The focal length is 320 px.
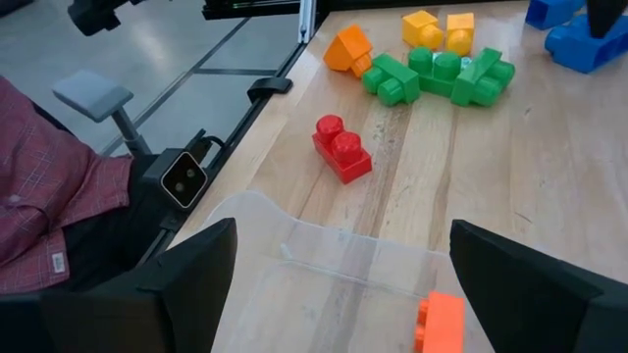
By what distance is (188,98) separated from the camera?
211.5 centimetres

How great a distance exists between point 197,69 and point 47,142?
2.003m

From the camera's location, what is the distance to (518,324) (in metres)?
0.075

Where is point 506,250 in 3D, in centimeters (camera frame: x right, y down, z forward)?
(4.9, 1.8, 8.0)

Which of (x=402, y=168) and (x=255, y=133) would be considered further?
(x=255, y=133)

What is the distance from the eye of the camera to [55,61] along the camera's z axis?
275.0 cm

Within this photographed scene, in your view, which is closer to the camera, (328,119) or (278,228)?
(278,228)

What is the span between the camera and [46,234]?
0.542 meters

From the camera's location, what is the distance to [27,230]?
51.3 cm

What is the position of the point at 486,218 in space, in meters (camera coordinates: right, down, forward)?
(0.133, 0.031, 0.246)

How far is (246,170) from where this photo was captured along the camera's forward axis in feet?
1.116

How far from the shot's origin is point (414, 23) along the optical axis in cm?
41.0

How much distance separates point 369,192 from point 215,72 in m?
2.267

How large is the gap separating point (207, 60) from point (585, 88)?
2529 mm

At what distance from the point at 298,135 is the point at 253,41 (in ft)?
7.881

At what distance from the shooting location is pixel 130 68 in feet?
8.641

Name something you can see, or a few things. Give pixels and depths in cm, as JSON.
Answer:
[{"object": "orange brick", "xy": [442, 325], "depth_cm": 16.5}, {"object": "red brick", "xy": [341, 149], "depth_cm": 28.2}]
